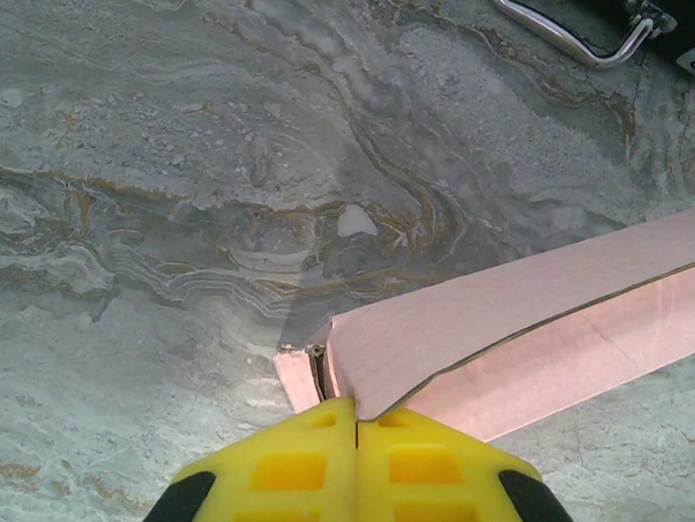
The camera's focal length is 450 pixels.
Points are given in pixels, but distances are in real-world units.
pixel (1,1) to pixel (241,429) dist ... 242 millimeters
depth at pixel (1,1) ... 222 millimeters
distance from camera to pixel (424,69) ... 268 millimeters
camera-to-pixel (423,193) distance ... 255 millimeters
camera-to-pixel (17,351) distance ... 200 millimeters
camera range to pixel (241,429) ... 215 millimeters
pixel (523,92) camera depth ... 281 millimeters
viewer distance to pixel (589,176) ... 281 millimeters
